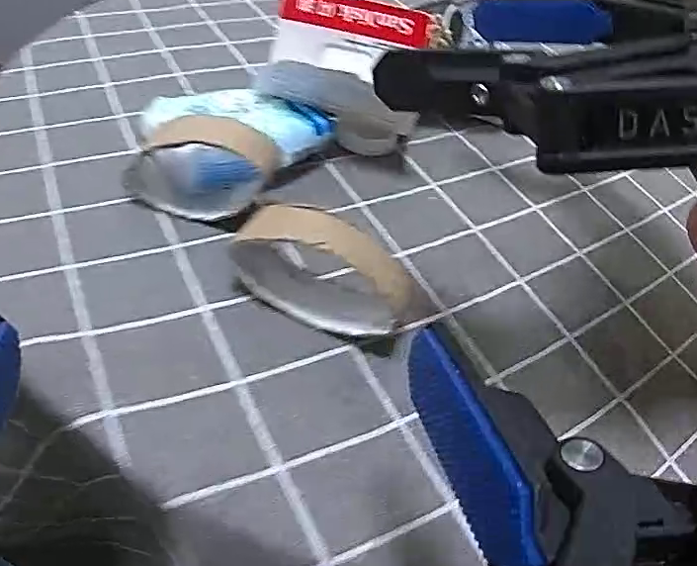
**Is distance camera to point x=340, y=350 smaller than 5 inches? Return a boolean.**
false

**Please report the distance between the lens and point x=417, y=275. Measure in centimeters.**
about 23.6 centimeters

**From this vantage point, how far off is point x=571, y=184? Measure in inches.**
about 11.8 inches

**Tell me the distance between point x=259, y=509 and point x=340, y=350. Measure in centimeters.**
about 6.3 centimeters

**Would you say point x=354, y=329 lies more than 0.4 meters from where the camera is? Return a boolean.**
false

